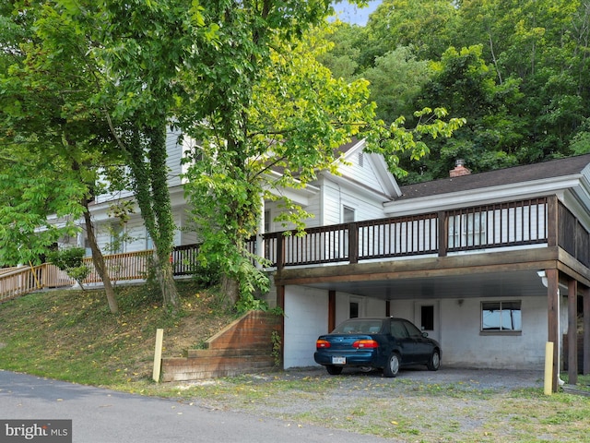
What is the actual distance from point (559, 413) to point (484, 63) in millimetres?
35390

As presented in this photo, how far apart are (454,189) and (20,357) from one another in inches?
589

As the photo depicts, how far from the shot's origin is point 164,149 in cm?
1616

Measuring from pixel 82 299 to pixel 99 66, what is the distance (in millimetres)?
8456

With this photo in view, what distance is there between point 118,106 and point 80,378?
5605 millimetres

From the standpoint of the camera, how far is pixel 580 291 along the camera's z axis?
16.5 metres

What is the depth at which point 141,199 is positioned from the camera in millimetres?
15500

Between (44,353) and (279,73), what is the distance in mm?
9365

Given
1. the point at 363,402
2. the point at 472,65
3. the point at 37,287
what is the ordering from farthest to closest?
the point at 472,65 → the point at 37,287 → the point at 363,402

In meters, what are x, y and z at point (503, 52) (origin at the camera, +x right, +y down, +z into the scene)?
(14.79, -11.98, 41.69)

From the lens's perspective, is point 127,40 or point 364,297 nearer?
point 127,40

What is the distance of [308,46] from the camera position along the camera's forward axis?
22234mm

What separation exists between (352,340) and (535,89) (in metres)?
31.8

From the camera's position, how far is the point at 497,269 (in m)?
12.8

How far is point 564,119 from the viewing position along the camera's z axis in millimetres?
37094

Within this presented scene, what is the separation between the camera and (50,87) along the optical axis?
14.2 meters

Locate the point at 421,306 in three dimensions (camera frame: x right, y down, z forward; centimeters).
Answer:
(445, 300, 2069)

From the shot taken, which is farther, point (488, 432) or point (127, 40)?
point (127, 40)

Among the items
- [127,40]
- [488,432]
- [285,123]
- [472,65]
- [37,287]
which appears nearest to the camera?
[488,432]

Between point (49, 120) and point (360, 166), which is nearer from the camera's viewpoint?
point (49, 120)

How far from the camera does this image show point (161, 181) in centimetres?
1548

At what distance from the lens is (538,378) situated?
14.4m

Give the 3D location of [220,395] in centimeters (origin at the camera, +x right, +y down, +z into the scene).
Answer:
(-134, 313, 1059)
